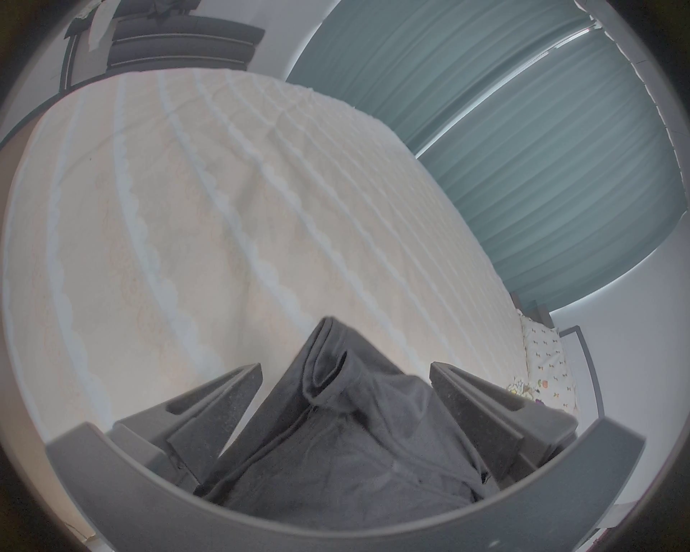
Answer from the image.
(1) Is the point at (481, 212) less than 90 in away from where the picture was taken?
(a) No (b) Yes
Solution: (b) Yes
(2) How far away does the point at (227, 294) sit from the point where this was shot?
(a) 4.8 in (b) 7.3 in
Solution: (a) 4.8 in
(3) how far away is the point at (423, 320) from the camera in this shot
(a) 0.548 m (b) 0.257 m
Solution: (b) 0.257 m
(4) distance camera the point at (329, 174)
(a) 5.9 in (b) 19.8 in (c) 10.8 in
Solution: (c) 10.8 in
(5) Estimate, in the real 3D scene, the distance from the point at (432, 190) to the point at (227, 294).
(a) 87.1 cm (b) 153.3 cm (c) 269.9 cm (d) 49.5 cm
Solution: (a) 87.1 cm
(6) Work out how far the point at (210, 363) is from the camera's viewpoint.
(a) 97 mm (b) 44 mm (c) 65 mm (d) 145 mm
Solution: (a) 97 mm
